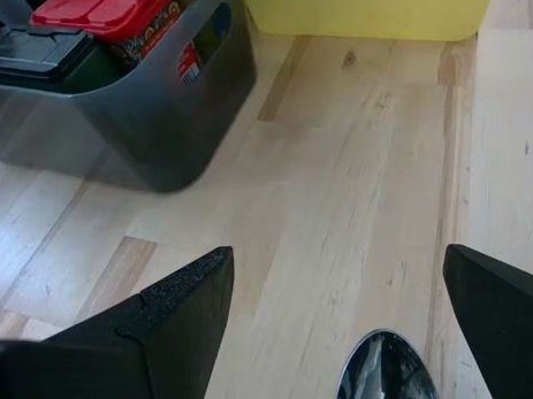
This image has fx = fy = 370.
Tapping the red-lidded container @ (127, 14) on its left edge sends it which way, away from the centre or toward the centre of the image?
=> toward the centre
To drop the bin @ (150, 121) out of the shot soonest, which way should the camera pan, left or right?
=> right
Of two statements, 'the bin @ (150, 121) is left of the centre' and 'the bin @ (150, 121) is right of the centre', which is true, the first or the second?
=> the first
